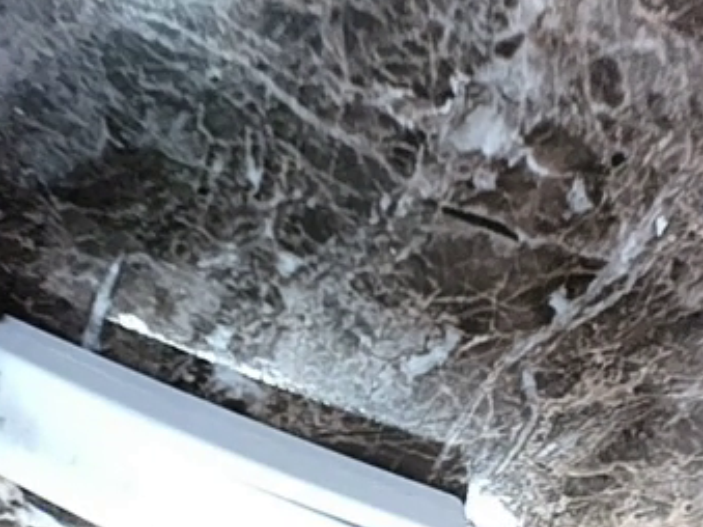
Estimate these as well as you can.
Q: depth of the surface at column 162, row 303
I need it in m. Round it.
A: 0.16 m
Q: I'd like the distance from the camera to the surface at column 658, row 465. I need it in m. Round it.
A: 0.15 m
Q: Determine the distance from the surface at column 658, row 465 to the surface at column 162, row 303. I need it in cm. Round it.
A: 12 cm
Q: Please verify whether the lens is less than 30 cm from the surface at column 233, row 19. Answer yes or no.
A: yes
